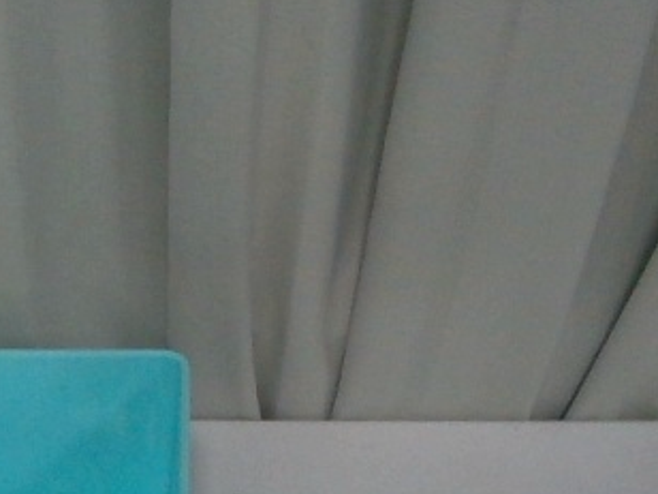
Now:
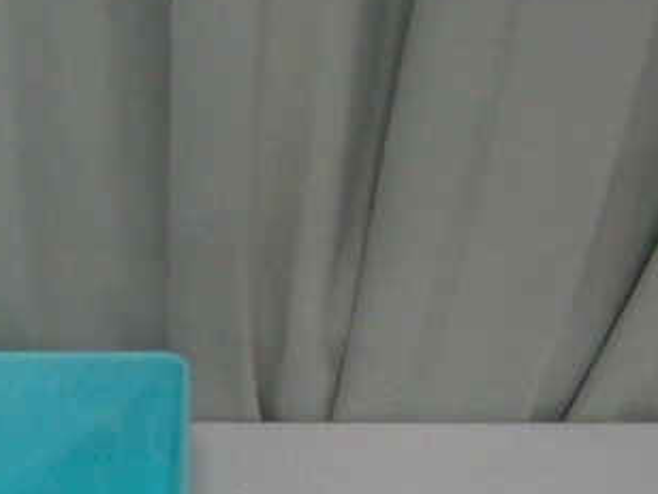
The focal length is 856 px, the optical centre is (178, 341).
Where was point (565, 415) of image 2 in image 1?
[565, 414]
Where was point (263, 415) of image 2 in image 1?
[263, 414]
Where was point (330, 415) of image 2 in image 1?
[329, 414]
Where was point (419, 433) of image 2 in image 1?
[419, 431]
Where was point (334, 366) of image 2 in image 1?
[333, 365]
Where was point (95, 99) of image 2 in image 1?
[94, 97]
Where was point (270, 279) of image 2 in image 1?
[269, 277]
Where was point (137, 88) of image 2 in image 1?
[137, 86]
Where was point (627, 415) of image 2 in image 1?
[626, 414]
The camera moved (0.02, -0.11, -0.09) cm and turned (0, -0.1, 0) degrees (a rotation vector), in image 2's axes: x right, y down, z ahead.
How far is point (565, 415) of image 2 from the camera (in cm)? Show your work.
In image 1: (565, 414)
Lens distortion: small
Corrected for the turn = (565, 414) rotated by (0, 0.1, 0) degrees = (567, 414)
Shift in x = 567 - 565 = 2 px, too small to triangulate
Estimated depth: about 55.8 cm
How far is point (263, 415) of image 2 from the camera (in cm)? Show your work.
In image 1: (263, 414)
Lens distortion: small
Corrected for the turn = (263, 414) rotated by (0, 0.1, 0) degrees = (265, 414)
Shift in x = 265 - 263 = 2 px, too small to triangulate
Estimated depth: about 55.3 cm
